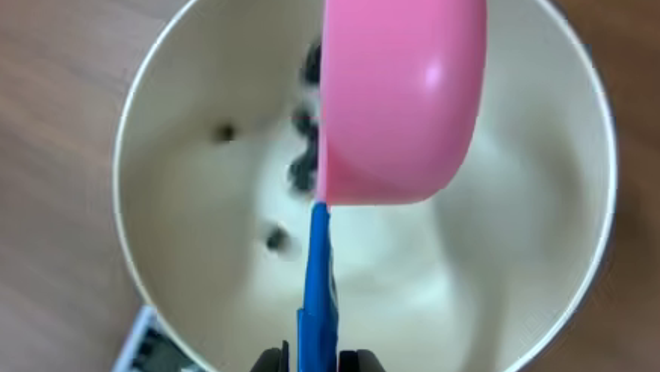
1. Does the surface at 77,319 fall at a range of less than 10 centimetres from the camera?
no
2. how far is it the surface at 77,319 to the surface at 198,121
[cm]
15.6 centimetres
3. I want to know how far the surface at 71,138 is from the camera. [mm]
298 millimetres
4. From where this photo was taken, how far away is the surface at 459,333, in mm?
182 millimetres
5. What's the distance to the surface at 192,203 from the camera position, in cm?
20.9 centimetres
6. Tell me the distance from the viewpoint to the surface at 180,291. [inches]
7.1 inches
